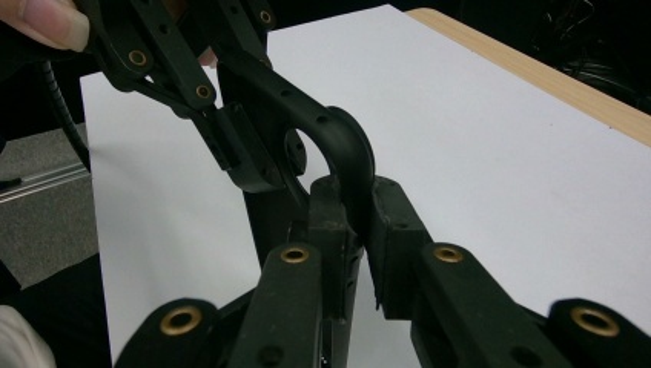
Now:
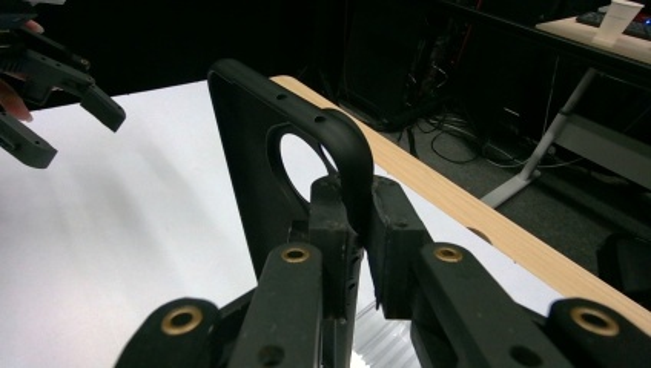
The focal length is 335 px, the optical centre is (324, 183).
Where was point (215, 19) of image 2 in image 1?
out of view
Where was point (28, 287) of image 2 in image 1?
[204, 252]
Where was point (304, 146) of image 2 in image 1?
[482, 90]
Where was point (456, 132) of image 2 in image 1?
[597, 81]
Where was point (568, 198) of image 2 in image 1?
out of view
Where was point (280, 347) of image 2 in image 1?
on the gripper
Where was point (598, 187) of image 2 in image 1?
out of view
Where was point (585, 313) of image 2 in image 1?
on the gripper
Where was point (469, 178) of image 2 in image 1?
hidden
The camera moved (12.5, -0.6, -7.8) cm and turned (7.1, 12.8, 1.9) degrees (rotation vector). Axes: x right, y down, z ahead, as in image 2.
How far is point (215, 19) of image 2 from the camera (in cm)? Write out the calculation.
In image 1: out of view, so can't triangulate
Depth by eye ≈ 124.4 cm
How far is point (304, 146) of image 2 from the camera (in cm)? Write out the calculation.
In image 1: (482, 90)
Lens distortion: small
Corrected for the turn = (482, 90) rotated by (-7.1, -12.8, -1.9) degrees = (393, 135)
Disparity in x = 393 - 304 = 89 px
Pixels from centre = 393 - 324 = 69 px
Depth = (focal length × move right - pixels from centre × move ahead) / disparity = (335 × 12.5 - 69 × (-7.8)) / 89 = (4187.5 - (-538.2)) / 89 = 4725.7 / 89 = 53.1 cm
